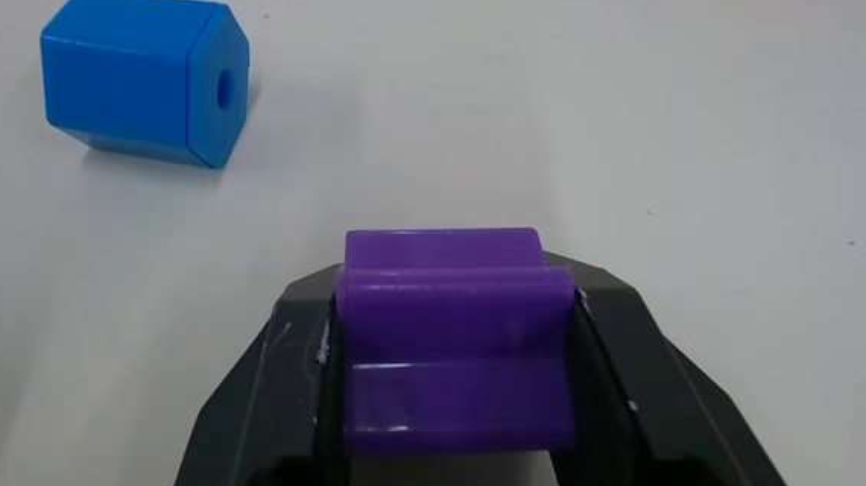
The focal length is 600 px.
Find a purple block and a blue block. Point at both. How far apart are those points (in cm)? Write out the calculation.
Purple block: at (455, 345), depth ≈ 7.6 cm
Blue block: at (146, 75), depth ≈ 11.5 cm
Offset across the image ≈ 7.1 cm
Depth offset = 11.5 - 7.6 = 3.9 cm
Distance = sqrt(offset across the image^2 + depth offset^2) = sqrt(7.1^2 + 3.9^2) = 8.1 cm
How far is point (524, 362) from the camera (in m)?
0.077
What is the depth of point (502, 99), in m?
0.156
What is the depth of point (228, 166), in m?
0.136
